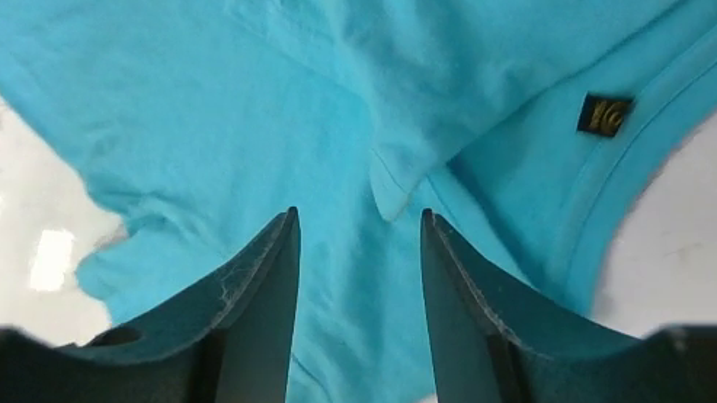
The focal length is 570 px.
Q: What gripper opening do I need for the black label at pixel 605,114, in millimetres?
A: Around 16 mm.
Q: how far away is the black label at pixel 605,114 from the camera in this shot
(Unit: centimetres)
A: Around 21.8 cm.
